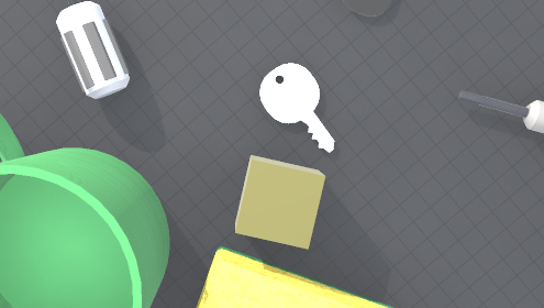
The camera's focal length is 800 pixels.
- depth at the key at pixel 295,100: 374 mm
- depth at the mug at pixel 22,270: 373 mm
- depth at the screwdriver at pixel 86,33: 350 mm
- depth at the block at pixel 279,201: 347 mm
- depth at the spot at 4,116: 372 mm
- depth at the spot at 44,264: 373 mm
